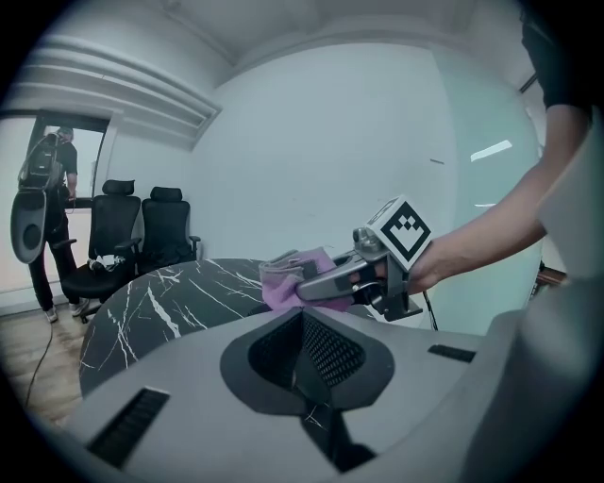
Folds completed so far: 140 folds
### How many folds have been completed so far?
140 folds have been completed so far.

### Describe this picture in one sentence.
A person's arm holds a gripper device with a black-and-white marker cube against a purple and grey cloth on a dark table, while someone else stands near office chairs in the background.

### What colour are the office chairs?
The office chairs are black.

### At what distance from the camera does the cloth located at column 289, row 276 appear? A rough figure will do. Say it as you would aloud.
nineteen centimetres

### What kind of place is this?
An indoor office-like room

